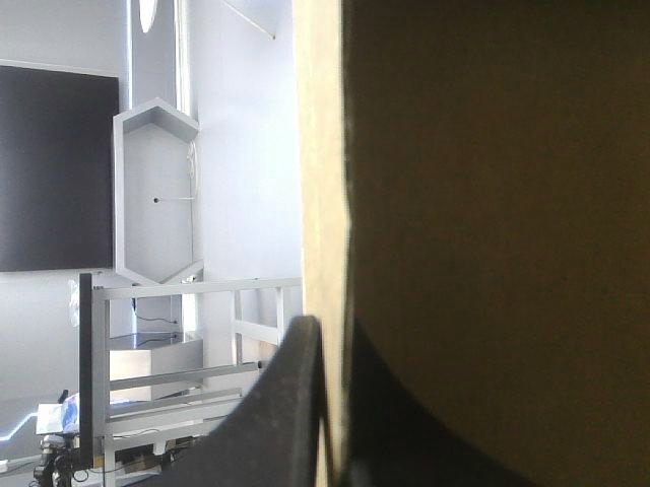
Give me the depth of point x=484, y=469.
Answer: That's 6.0 cm.
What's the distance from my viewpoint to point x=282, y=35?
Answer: 297.6 cm from the camera.
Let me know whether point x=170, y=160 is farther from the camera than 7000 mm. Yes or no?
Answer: No.
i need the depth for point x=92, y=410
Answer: It's roughly 223.2 cm from the lens.
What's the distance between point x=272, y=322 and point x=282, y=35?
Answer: That's roughly 175.5 cm.
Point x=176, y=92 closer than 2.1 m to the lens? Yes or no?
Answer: No.
